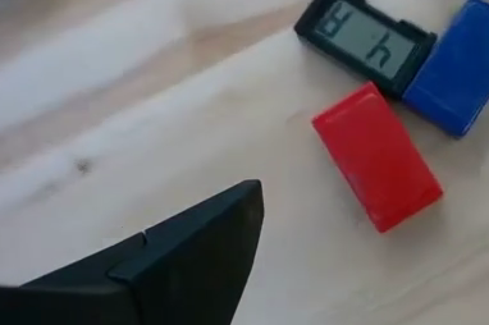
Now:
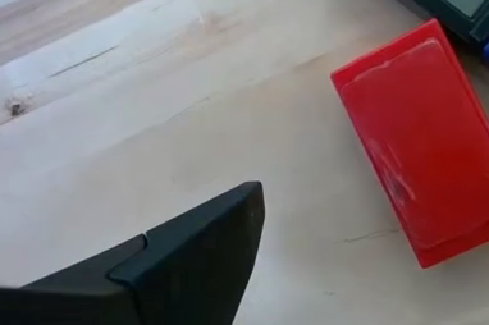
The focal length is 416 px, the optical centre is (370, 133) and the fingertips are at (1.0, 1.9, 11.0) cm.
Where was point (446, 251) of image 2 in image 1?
[393, 220]
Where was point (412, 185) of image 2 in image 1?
[368, 181]
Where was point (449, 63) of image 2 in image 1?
[383, 107]
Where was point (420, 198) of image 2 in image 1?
[373, 187]
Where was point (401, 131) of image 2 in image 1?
[358, 149]
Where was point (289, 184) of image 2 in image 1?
[286, 195]
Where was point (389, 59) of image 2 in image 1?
[346, 107]
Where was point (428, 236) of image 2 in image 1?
[381, 211]
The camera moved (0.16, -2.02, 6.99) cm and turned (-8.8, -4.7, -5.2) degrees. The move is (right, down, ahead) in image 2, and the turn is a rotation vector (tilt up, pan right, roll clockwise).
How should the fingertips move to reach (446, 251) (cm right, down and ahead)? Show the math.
In image 1: (393, 220)
Lens distortion: small
Without the rotation = (393, 220) rotated by (8.8, 4.7, 5.2) degrees = (422, 159)
Disparity in y = 159 - 251 = -92 px
Pixels from centre = 159 - 133 = 26 px
Depth = (focal length * move down - pixels from centre * move ahead) / disparity = (416 * (-2.02) - 26 * 6.99) / (-92) = (-840.32 - 181.74) / (-92) = -1022.06 / (-92) = 11.1 cm
Right of the camera = (x - centre x) * depth / focal length = (446 - 370) * 11.1 / 416 = 2.0 cm
Down from the camera = (y - centre y) * depth / focal length = (251 - 133) * 11.1 / 416 = 3.1 cm
From the fingertips = (right, down, depth) - fingertips = (2.0, 3.1, 11.1) - (1.0, 1.9, 11.0) = (1.0, 1.2, 0.1) cm
Is that point where the fingertips would close? maybe
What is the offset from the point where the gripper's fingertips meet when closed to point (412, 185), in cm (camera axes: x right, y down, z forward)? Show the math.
In image 1: (368, 181)
Lens distortion: small
Without the rotation = (368, 181) rotated by (8.8, 4.7, 5.2) degrees = (401, 118)
Disparity in y = 118 - 185 = -67 px
Pixels from centre = 118 - 133 = -15 px
Depth = (focal length * move down - pixels from centre * move ahead) / disparity = (416 * (-2.02) - (-15) * 6.99) / (-67) = (-840.32 - (-104.85)) / (-67) = -735.47 / (-67) = 11.0 cm
Right of the camera = (x - centre x) * depth / focal length = (412 - 370) * 11.0 / 416 = 1.1 cm
Down from the camera = (y - centre y) * depth / focal length = (185 - 133) * 11.0 / 416 = 1.4 cm
From the fingertips = (right, down, depth) - fingertips = (1.1, 1.4, 11.0) - (1.0, 1.9, 11.0) = (0.1, -0.5, 0.0) cm
Is that point where the fingertips would close? yes
